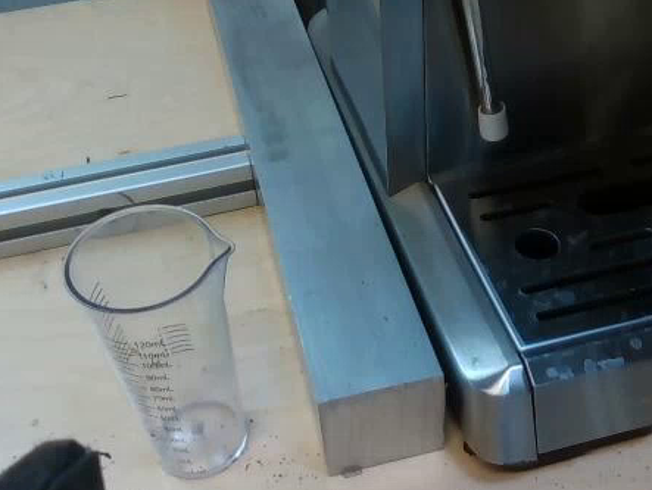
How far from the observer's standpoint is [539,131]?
42.5 cm

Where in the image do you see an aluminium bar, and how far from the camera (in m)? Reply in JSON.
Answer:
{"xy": [337, 262], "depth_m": 0.394}

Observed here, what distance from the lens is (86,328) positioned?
45.1 cm

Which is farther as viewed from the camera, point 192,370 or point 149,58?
point 149,58

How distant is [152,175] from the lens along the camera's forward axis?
1.602ft

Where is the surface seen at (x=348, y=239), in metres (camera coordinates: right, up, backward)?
(0.010, 0.003, -0.405)

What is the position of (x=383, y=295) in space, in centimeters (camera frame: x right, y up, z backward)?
(2.4, -2.1, -37.7)

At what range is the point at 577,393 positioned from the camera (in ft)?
1.116

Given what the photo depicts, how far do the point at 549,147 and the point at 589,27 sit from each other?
2.36 inches

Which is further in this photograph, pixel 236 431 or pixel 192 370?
pixel 236 431

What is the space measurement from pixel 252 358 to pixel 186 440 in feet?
0.245

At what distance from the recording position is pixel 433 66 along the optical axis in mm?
389

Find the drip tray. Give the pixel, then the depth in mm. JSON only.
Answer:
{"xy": [645, 262], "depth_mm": 371}

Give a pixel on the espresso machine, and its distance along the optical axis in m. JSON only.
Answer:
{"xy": [586, 12], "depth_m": 0.392}

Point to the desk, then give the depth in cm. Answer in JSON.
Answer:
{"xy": [25, 408], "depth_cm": 41.7}

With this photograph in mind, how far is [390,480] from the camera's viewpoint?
14.56 inches

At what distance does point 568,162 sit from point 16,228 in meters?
0.289

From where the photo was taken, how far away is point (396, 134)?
1.337 feet

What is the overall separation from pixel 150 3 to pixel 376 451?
45.1cm

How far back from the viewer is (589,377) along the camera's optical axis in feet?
1.107

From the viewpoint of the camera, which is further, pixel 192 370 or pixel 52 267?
pixel 52 267
